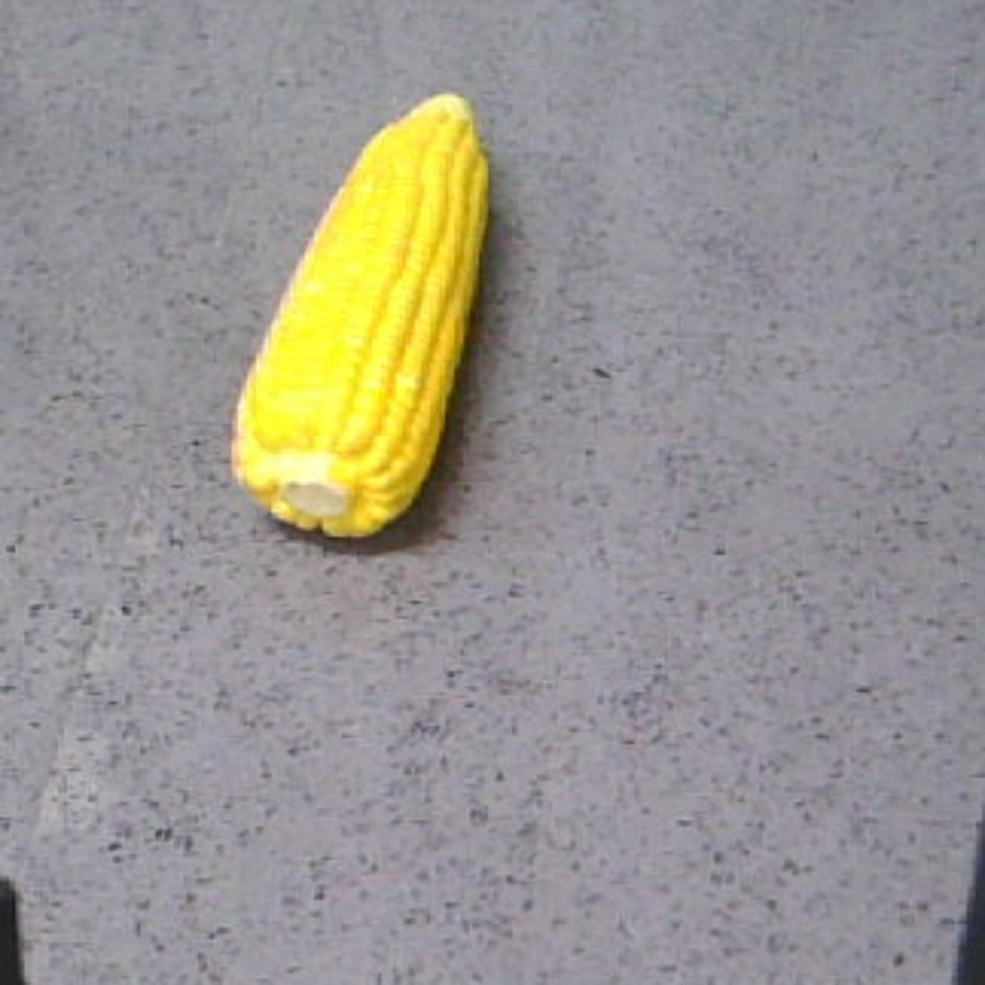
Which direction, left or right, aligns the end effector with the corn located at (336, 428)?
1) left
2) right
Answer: 1) left
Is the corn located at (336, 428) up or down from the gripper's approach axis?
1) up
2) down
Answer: 2) down
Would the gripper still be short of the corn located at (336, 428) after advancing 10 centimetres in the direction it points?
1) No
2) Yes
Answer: 2) Yes
